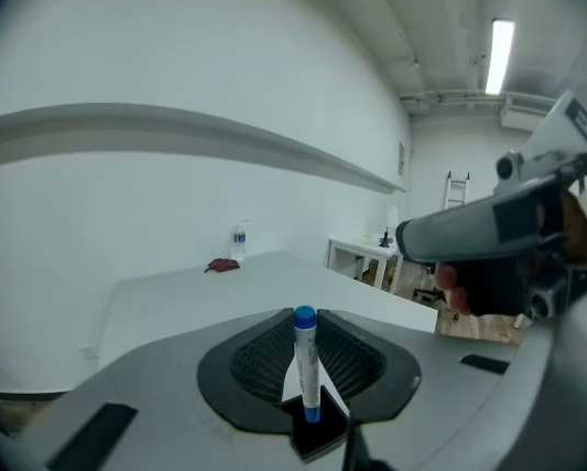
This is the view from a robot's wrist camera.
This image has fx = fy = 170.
Estimate the true distance between the surface at (410, 185) and the surface at (165, 214). No need to be exact.
about 341 cm

Which sits in front relative to the camera, the surface at (316, 327) or the surface at (383, 246)?
the surface at (316, 327)

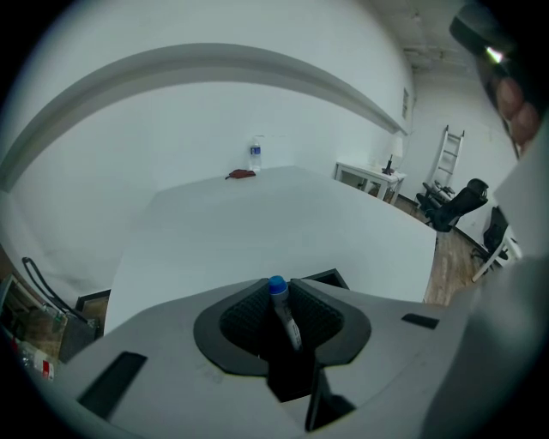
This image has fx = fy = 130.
Estimate the true distance between the blue cap at (277, 285) and the pen at (286, 319). No need to be exact.
about 4 cm

Which sits in front relative to the camera, the pen at (286, 319) or the surface at (262, 173)?
the pen at (286, 319)

